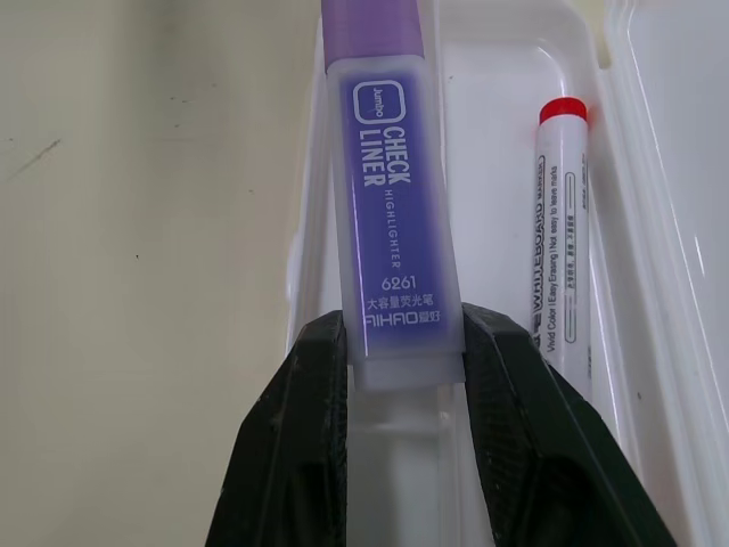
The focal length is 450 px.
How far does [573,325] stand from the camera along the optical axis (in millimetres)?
125

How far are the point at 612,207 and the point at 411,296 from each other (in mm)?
90

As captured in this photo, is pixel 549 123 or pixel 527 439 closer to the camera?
pixel 527 439

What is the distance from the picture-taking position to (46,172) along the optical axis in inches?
6.20

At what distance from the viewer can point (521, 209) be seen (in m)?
0.151

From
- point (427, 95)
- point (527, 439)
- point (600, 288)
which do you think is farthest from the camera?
point (600, 288)

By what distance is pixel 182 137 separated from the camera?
0.540 ft

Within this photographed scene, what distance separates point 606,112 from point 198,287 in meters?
0.147

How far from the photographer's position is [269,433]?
6.4cm

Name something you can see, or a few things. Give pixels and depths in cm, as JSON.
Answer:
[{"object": "red marker", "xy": [557, 227], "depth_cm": 13.4}, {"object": "purple marker", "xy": [388, 218], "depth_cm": 9.5}]

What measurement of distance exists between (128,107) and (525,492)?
18.1 centimetres

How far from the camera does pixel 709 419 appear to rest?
115 millimetres

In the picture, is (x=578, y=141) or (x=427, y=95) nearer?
(x=427, y=95)

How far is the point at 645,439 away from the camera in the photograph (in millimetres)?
123

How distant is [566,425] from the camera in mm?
62

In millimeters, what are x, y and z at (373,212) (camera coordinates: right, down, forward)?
(3, -13, 96)

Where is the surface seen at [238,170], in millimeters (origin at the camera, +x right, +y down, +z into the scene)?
(-42, -37, 159)

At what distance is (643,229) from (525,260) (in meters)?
0.037
